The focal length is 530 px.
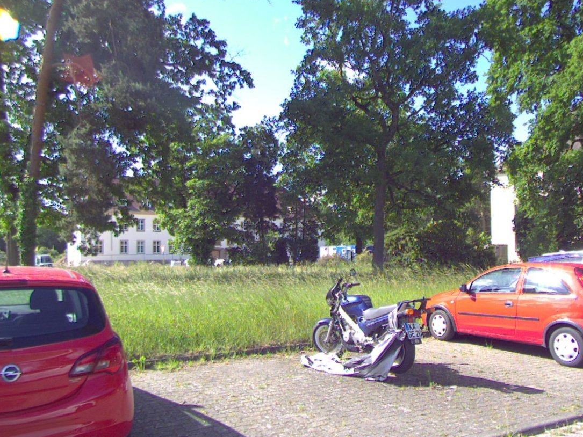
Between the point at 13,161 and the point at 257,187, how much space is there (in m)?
26.6

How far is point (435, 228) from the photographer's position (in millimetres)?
35317

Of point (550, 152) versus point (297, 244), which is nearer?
point (550, 152)

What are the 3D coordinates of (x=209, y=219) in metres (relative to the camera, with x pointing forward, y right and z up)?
(48.94, -7.55, -0.13)

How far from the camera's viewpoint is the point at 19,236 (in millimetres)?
23699

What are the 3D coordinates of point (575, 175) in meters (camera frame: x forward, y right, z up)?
(27.23, 14.52, 2.09)

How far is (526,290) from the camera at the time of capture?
27.1ft

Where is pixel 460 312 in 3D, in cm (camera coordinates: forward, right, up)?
(914, 294, -156)

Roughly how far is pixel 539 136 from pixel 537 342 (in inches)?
1146

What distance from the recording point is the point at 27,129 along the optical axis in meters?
23.8

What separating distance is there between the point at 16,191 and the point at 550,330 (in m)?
27.2

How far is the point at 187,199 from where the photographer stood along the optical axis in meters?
50.0

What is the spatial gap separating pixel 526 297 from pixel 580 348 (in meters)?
1.01

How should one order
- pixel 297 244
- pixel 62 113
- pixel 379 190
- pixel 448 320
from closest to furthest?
pixel 448 320 → pixel 62 113 → pixel 379 190 → pixel 297 244

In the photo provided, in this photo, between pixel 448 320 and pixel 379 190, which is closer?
pixel 448 320

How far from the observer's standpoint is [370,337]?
6.90 metres

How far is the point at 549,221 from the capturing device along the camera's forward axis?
29.5m

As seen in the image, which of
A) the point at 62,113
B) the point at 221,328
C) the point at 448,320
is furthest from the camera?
the point at 62,113

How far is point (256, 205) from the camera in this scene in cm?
5151

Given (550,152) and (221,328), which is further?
(550,152)

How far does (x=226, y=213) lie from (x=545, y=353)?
50.0 m

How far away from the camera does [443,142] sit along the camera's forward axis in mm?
27164

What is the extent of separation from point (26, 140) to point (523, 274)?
2384cm
